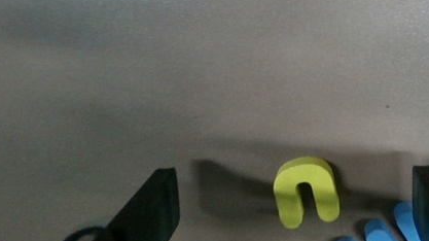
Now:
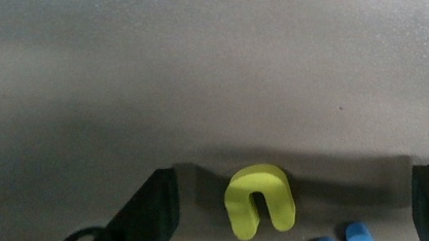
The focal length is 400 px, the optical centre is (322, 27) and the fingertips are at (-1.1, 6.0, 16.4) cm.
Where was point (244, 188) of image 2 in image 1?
[292, 178]
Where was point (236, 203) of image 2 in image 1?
[284, 192]
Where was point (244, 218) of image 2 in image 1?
[291, 208]
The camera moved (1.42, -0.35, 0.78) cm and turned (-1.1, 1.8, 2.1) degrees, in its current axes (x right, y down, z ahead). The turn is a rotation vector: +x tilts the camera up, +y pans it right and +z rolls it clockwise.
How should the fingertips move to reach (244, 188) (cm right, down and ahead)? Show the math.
Match in image 1: (292, 178)
Lens distortion: small
Corrected for the turn = (292, 178) rotated by (1.1, -1.8, -2.1) degrees = (285, 171)
Shift in x = 285 - 244 = 41 px
Pixels from centre = 285 - 322 = -37 px
Depth = (focal length × move right - pixels from centre × move ahead) / shift = (400 × 1.42 - (-37) × 0.78) / 41 = (568 - (-28.86)) / 41 = 596.86 / 41 = 14.6 cm
Right of the camera = (x - centre x) × depth / focal length = (244 - 322) × 14.6 / 400 = -2.8 cm
Down from the camera = (y - centre y) × depth / focal length = (188 - 27) × 14.6 / 400 = 5.9 cm
Offset = (right, down, depth) - fingertips = (-2.8, 5.9, 14.6) - (-1.1, 6.0, 16.4) = (-1.7, -0.1, -1.8) cm
Between the fingers? yes
